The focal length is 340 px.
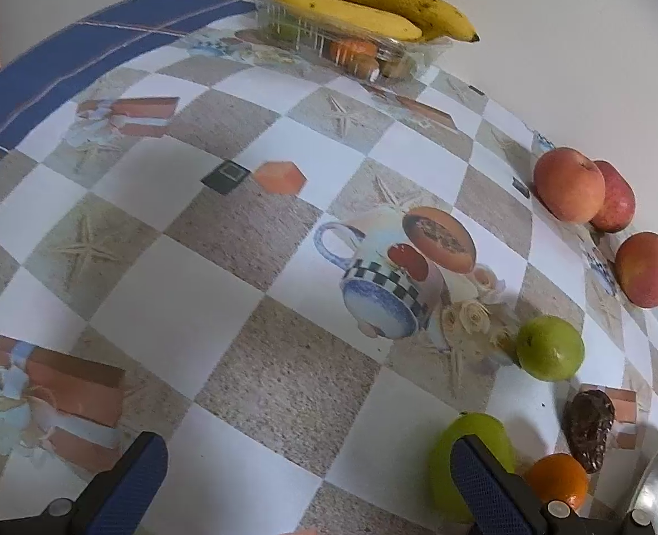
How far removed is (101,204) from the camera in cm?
16.6

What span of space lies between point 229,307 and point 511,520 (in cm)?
14.0

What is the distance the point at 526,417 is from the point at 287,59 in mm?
345

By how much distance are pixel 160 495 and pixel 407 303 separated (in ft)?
0.498

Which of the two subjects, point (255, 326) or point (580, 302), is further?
point (580, 302)

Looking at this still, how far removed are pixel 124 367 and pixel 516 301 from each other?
22.5 cm

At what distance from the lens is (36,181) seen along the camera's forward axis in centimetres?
16.4

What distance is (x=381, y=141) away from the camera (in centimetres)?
23.7

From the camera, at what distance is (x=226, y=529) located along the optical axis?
0.104 metres

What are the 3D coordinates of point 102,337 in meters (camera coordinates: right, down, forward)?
(-0.105, 0.028, 0.131)

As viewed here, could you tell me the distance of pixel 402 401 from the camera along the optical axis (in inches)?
5.97

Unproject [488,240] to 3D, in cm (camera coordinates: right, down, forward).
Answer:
(10.7, -2.2, 21.4)

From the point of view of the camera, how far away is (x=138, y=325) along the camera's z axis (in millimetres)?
139

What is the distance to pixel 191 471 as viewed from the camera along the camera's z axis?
0.113 m

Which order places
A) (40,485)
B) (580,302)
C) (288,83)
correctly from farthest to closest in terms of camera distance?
(288,83) > (580,302) > (40,485)

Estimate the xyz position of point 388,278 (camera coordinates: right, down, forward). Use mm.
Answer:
(32, 6, 182)

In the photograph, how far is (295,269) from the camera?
17.2 cm

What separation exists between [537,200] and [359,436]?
261mm

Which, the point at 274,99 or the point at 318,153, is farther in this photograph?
the point at 274,99

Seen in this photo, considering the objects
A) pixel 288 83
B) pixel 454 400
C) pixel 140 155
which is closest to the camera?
pixel 454 400

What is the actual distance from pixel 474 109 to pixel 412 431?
1.091ft

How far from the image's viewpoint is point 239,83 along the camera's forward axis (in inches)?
9.58

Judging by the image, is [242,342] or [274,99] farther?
[274,99]
